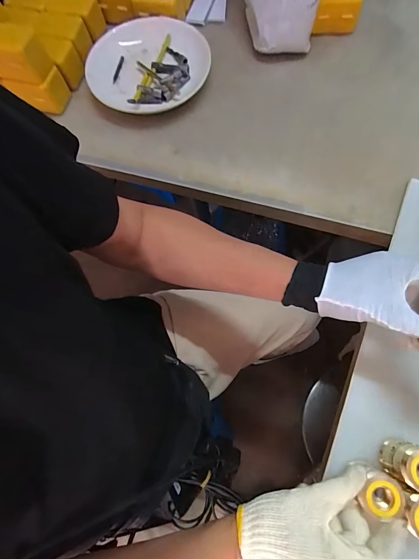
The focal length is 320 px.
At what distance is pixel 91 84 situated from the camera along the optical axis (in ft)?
1.875

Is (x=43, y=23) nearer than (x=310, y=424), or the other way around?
(x=43, y=23)

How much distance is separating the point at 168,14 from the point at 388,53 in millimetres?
396

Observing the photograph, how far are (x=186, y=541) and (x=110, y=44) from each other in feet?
2.354

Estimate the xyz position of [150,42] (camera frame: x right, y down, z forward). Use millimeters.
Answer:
(-98, -404, 590)

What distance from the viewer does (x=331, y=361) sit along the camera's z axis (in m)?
1.052

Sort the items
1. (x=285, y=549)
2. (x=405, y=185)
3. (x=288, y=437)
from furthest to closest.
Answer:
(x=288, y=437) → (x=405, y=185) → (x=285, y=549)

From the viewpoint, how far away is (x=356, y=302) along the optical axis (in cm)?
31.0

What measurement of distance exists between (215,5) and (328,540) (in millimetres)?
794

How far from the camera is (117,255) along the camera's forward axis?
0.407 metres

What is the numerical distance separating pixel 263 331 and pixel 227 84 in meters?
0.421

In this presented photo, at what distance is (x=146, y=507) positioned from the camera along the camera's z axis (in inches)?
15.50

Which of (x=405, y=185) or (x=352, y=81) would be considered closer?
(x=405, y=185)

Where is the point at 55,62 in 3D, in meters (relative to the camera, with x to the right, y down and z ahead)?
(-0.239, -0.337, 0.546)

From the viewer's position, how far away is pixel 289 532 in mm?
274

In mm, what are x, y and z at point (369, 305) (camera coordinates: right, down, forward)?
(157, 26, 305)

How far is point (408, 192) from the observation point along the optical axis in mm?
465

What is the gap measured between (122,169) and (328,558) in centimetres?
55.1

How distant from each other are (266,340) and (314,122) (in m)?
0.373

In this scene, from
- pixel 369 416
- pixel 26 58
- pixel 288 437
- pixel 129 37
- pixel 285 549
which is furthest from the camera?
pixel 288 437

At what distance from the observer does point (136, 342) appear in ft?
1.549

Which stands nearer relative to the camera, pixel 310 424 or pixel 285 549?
pixel 285 549

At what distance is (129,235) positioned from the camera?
1.297 feet
